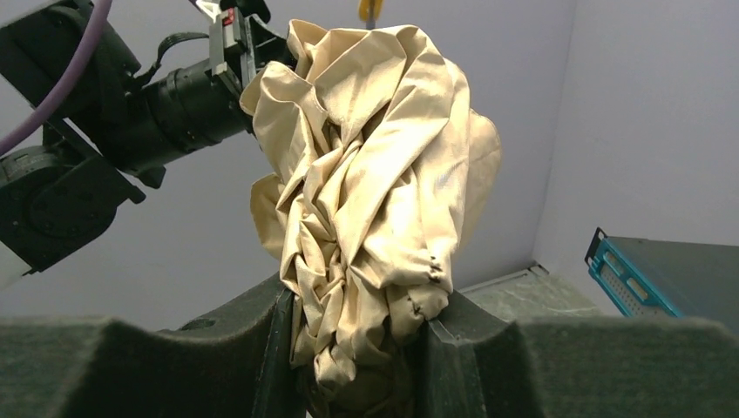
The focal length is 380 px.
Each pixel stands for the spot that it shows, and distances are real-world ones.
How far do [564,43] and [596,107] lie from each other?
0.127 metres

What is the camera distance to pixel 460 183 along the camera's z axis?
4.55 inches

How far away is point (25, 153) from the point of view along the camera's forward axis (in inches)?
9.62

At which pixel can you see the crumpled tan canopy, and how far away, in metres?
[375,174], 0.105 metres

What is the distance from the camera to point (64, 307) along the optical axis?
1.877 feet

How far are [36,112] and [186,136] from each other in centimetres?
8.2

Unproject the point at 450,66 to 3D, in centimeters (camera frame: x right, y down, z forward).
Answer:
(2.7, -5.1, 13.6)

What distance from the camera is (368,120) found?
0.128 meters

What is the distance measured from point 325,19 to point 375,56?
449 millimetres

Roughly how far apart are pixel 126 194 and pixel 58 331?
0.893 feet

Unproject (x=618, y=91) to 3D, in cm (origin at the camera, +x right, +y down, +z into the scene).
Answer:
(39.1, -18.6, 60.5)

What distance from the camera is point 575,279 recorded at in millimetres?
778

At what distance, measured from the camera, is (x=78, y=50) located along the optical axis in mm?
221

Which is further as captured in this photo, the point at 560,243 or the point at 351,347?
the point at 560,243

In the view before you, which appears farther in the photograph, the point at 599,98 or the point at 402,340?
the point at 599,98

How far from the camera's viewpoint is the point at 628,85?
1.929ft

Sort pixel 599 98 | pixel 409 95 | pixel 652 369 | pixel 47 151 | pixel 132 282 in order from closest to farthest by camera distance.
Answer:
pixel 652 369 → pixel 409 95 → pixel 47 151 → pixel 132 282 → pixel 599 98

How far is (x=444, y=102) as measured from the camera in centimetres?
12.4
